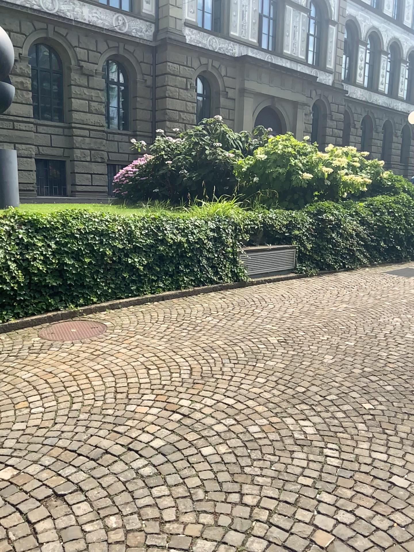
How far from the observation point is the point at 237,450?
294 centimetres

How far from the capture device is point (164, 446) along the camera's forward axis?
2967mm

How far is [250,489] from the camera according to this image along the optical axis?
8.37ft

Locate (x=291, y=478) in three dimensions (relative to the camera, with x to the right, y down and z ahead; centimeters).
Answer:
(49, 120, 265)

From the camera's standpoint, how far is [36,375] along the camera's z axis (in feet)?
13.5

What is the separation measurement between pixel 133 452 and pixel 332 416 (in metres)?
1.51

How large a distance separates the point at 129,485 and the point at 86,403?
3.57 feet

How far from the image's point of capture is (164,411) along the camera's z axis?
343 centimetres

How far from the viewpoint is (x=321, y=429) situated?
3244mm

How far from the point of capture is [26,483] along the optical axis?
2609 mm

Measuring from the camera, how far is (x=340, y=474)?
271cm

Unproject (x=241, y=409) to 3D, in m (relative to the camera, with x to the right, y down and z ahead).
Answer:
(0.27, 1.07, 3.52)

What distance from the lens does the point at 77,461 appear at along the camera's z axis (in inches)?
110

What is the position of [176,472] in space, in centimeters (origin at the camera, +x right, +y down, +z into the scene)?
(-17, 118, 270)
